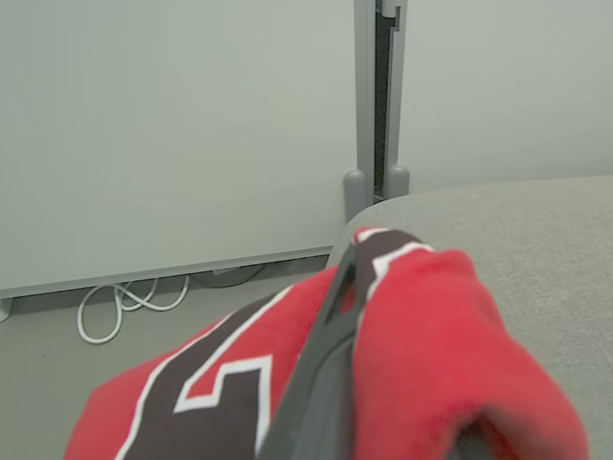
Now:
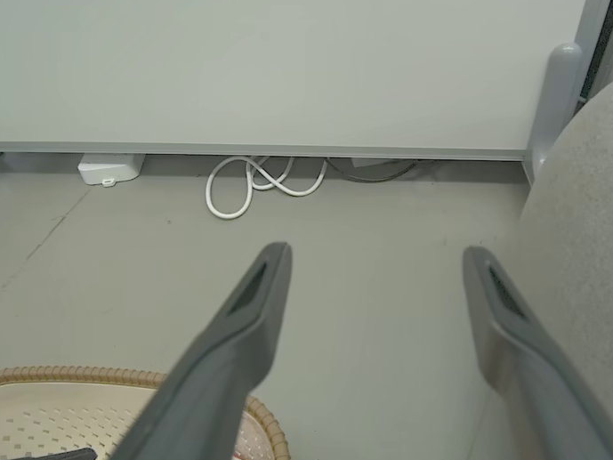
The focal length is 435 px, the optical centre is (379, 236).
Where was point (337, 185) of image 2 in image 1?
[200, 294]
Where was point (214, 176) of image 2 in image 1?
[84, 305]
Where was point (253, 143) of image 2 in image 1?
[118, 273]
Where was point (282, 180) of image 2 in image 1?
[149, 298]
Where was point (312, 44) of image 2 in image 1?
[158, 193]
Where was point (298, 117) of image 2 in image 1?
[155, 246]
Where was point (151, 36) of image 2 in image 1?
[14, 203]
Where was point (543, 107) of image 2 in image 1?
[349, 212]
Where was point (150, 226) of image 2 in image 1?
[26, 363]
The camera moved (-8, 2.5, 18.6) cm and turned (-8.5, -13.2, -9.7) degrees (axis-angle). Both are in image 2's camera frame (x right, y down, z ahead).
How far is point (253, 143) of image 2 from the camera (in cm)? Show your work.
In image 1: (118, 273)
Lens distortion: small
With the camera's turn undone = (118, 273) rotated by (8.5, 13.2, 9.7) degrees = (241, 176)
Shift in y = 176 − 143 = 33 px
Pixels from centre = 176 − 236 = -60 px
Depth = (focal length × move down − pixels from centre × move ahead) / shift = (435 × 2.5 − (-60) × 18.6) / 33 = (1087.5 − (-1116)) / 33 = 2203.5 / 33 = 66.8 cm
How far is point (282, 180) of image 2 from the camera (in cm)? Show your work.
In image 1: (149, 298)
Lens distortion: small
With the camera's turn undone = (149, 298) rotated by (8.5, 13.2, 9.7) degrees = (264, 203)
Shift in y = 203 − 180 = 23 px
Pixels from centre = 203 − 236 = -33 px
Depth = (focal length × move down − pixels from centre × move ahead) / shift = (435 × 2.5 − (-33) × 18.6) / 23 = (1087.5 − (-613.8)) / 23 = 1701.3 / 23 = 74.0 cm
